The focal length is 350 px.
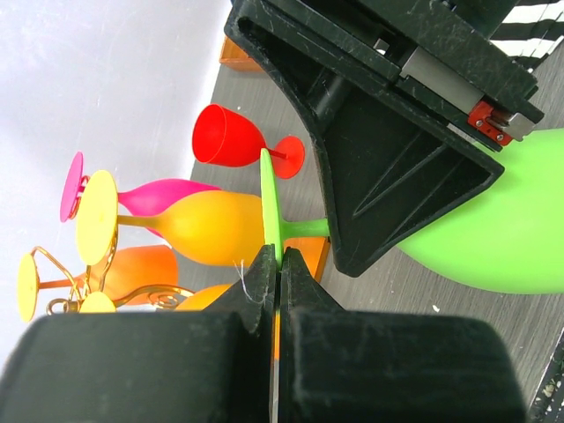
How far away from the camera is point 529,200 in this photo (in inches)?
5.21

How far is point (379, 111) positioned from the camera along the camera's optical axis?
11.7 cm

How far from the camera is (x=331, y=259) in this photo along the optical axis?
0.522 m

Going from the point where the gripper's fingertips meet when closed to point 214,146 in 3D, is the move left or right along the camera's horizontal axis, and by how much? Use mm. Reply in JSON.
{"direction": "left", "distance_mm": 100}

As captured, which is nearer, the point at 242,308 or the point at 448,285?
the point at 242,308

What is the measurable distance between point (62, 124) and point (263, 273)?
2.207 ft

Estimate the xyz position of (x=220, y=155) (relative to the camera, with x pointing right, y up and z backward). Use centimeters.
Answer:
(-8.3, 7.8, -46.8)

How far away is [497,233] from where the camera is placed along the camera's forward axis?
13.9 centimetres

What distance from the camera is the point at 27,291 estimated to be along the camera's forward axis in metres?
0.373

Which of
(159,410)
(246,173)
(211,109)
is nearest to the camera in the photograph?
(159,410)

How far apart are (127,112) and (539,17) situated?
0.671 meters

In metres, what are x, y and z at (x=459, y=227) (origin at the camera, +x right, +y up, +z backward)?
(0.075, -0.006, -0.146)

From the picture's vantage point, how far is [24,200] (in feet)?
2.020

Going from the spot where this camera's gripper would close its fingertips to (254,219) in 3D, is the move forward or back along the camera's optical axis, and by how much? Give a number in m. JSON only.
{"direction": "forward", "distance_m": 0.203}

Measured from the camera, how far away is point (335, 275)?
515 mm

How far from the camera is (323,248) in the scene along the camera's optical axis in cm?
51.4

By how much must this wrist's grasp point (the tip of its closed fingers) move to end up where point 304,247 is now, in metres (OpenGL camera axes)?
(0.037, -0.035, -0.385)

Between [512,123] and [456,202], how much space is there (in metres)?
0.034

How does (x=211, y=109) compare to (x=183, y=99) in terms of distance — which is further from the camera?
(x=183, y=99)

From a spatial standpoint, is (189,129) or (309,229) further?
(189,129)

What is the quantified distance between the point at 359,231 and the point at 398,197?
2.2 centimetres

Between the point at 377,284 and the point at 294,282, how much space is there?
1.306 ft

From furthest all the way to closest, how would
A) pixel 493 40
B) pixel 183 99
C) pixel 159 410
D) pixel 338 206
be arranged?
pixel 183 99
pixel 493 40
pixel 338 206
pixel 159 410

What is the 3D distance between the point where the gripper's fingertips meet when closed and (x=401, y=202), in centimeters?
5.6

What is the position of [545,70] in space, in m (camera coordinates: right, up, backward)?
(0.283, 0.153, -0.366)

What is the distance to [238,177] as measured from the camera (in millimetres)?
684

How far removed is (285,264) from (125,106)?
0.688 m
